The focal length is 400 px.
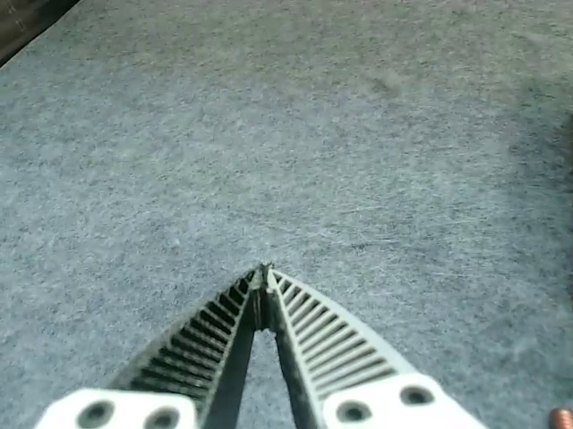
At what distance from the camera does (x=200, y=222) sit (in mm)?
261

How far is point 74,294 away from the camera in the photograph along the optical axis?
0.792 feet

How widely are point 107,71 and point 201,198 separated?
8.88 inches

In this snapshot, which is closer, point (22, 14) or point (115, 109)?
point (115, 109)

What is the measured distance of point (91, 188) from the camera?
0.986 ft

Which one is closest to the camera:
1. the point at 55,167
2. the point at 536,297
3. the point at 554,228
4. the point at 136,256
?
the point at 536,297

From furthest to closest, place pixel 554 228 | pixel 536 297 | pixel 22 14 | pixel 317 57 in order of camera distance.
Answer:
1. pixel 22 14
2. pixel 317 57
3. pixel 554 228
4. pixel 536 297

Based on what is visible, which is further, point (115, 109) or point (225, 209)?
point (115, 109)

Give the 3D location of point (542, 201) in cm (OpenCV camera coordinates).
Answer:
(14.3, -0.7, 22.7)

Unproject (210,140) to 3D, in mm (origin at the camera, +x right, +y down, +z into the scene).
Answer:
(-58, -57, 312)

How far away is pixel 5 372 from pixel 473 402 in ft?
0.767

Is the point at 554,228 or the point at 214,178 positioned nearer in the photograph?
the point at 554,228

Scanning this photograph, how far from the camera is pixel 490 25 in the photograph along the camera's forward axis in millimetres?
340

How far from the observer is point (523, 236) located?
21.6 cm

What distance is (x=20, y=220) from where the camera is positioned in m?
0.291

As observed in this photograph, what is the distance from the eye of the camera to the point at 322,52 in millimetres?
361

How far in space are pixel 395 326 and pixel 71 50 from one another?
18.10 inches

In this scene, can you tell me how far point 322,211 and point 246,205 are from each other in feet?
0.166

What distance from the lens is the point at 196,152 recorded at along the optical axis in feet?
1.005

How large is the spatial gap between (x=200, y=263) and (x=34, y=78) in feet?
1.098

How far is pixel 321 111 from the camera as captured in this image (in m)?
0.310

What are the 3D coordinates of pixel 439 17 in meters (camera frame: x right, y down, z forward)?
(0.136, -0.176, 0.362)

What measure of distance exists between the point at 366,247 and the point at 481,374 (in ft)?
0.272
